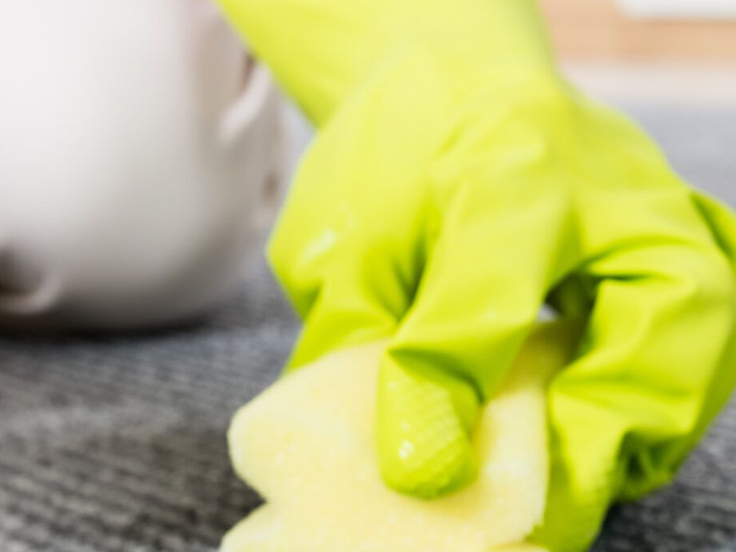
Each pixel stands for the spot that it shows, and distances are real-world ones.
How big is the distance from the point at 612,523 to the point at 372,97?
0.14 metres

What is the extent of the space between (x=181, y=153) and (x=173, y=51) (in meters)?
0.05

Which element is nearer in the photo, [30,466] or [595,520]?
[595,520]

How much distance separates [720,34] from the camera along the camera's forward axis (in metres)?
1.83

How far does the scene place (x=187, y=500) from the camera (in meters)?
0.50

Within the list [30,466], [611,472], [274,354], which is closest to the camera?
[611,472]

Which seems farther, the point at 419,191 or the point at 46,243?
the point at 46,243

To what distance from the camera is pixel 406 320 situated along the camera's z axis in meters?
0.42

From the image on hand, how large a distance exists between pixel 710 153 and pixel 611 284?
30.4 inches

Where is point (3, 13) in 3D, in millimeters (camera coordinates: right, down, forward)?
(-163, -118, 714)

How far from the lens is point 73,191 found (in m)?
0.71

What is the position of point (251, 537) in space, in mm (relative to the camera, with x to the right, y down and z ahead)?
(-31, 68, 418)

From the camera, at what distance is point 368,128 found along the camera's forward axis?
0.45 meters

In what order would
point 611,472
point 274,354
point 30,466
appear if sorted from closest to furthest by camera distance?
point 611,472, point 30,466, point 274,354

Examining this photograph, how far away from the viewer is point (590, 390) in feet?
1.40

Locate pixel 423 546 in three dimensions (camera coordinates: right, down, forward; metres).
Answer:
(0.01, 0.07, 0.41)

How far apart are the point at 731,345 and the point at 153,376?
0.95 ft

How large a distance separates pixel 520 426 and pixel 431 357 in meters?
0.03

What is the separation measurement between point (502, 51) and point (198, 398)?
224 millimetres

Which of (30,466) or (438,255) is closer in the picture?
(438,255)

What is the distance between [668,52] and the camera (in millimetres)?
1873

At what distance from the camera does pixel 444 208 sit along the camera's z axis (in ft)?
1.42

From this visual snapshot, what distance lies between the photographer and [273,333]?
0.74 meters
